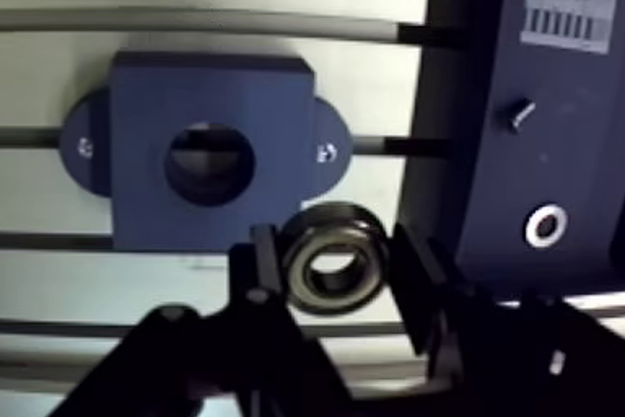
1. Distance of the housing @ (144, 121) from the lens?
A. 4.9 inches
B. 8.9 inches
B
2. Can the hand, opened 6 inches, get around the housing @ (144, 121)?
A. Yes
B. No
A
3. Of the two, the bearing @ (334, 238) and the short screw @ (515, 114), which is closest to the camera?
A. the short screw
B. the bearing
B
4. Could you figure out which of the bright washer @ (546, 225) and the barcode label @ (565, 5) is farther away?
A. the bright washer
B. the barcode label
A
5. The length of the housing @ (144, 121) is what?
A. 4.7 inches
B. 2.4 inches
A
